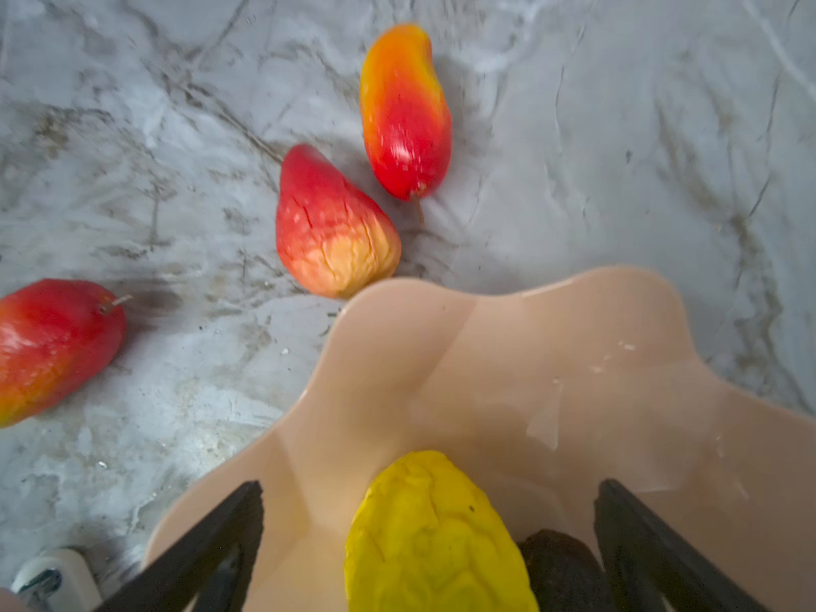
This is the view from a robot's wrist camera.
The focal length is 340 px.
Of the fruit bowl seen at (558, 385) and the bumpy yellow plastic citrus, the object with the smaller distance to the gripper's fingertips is the bumpy yellow plastic citrus.
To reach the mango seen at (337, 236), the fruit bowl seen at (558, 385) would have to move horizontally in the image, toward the left.
